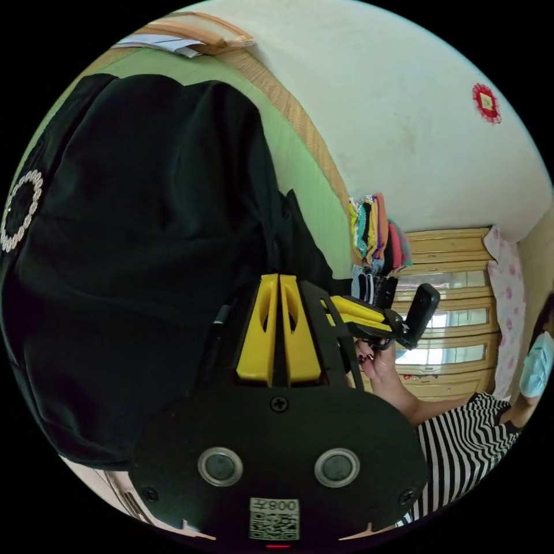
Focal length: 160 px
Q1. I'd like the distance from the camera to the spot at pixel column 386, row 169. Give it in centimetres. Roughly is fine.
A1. approximately 74 cm

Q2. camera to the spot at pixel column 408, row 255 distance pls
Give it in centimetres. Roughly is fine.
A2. approximately 109 cm

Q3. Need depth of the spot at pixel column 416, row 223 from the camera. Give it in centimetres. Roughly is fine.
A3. approximately 123 cm

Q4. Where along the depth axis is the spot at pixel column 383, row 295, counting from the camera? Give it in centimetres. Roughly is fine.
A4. approximately 109 cm

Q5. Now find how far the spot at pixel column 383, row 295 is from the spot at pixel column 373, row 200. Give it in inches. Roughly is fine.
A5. approximately 27 in

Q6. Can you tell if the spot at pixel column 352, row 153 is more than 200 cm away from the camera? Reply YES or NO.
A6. NO

